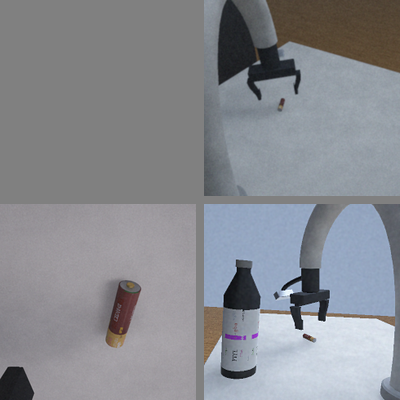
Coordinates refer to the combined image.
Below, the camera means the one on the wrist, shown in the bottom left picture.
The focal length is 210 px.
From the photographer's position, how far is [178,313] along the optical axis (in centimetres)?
15.4

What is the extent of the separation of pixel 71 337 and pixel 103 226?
0.289 ft

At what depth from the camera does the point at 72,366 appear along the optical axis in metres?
0.188

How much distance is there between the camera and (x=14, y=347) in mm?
169

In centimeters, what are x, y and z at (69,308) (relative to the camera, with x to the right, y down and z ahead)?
(-1.9, 0.4, 14.7)

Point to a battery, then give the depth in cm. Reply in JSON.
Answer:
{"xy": [122, 313], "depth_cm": 13.3}

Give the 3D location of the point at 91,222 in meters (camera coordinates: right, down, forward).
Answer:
(-0.003, -0.042, 0.112)

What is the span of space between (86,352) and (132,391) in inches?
3.16

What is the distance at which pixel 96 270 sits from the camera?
0.426 ft

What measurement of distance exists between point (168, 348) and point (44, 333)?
0.342ft

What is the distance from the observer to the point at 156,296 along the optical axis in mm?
144

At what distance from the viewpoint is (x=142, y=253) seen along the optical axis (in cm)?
12.4

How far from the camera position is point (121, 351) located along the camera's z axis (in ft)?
0.585

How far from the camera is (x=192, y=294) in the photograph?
0.144 m

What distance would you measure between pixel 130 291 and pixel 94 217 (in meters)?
0.045
